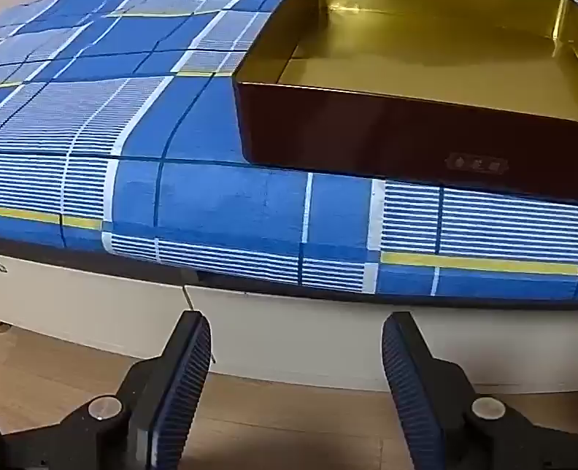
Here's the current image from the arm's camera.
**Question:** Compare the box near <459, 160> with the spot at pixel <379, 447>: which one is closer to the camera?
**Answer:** That's the box near <459, 160>.

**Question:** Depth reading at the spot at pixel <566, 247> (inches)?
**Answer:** The camera is 8.6 inches from the spot at pixel <566, 247>.

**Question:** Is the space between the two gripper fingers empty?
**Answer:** Yes, it's empty.

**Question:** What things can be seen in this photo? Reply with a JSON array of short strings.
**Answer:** ["open box", "patterned bedcover", "bed base", "wooden floor", "two gripper fingers"]

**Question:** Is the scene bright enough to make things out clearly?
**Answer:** Yes, it's well lit.

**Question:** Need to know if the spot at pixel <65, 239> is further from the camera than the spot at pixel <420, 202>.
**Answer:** yes

